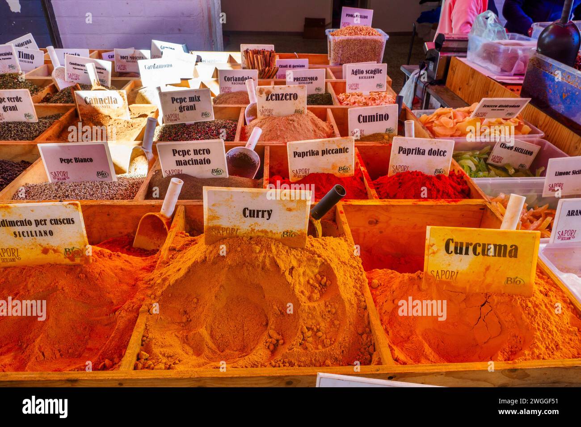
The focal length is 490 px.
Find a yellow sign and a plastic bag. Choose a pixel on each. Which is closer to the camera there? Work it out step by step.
Yellow sign: at (481, 260), depth ≈ 63.4 cm
Plastic bag: at (410, 88), depth ≈ 161.9 cm
Compare the depths: 63.4 < 161.9
Closer: yellow sign
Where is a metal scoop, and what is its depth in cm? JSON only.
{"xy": [158, 220], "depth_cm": 78.5}
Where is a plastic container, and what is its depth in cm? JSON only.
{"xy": [482, 144], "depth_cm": 109.5}
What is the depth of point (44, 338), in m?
0.612
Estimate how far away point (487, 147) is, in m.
1.084
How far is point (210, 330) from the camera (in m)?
0.631
